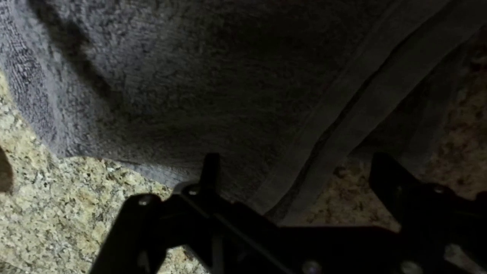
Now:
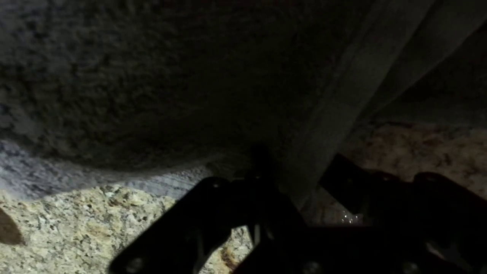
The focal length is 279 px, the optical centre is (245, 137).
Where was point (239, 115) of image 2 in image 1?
[234, 138]
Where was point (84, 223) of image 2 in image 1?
[77, 188]
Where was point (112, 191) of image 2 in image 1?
[114, 168]
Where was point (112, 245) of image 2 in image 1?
[92, 213]
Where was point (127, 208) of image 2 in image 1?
[120, 185]
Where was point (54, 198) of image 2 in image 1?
[61, 161]
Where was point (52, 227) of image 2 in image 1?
[46, 184]
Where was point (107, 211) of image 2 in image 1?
[102, 183]
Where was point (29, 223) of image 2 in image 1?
[25, 176]
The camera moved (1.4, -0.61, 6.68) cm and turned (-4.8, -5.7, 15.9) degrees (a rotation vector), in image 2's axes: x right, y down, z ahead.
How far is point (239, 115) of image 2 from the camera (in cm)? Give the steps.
In image 1: (234, 138)
Lens distortion: small
Corrected for the turn = (234, 138) rotated by (4.8, 5.7, -15.9) degrees = (259, 114)
Shift in x = 259 - 239 = 20 px
Pixels from centre = 259 - 245 = 14 px
Depth = (focal length · move right - pixels from centre · move ahead) / shift = (279 · 1.4 - 14 · 6.68) / 20 = (390.6 - 93.52) / 20 = 297.08 / 20 = 14.9 cm
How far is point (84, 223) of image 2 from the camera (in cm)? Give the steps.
In image 1: (77, 188)
Lens distortion: small
Corrected for the turn = (77, 188) rotated by (4.8, 5.7, -15.9) degrees = (131, 200)
Shift in x = 131 - 84 = 47 px
Pixels from centre = 131 - 245 = -114 px
Depth = (focal length · move right - pixels from centre · move ahead) / shift = (279 · 1.4 - (-114) · 6.68) / 47 = (390.6 - (-761.52)) / 47 = 1152.12 / 47 = 24.5 cm
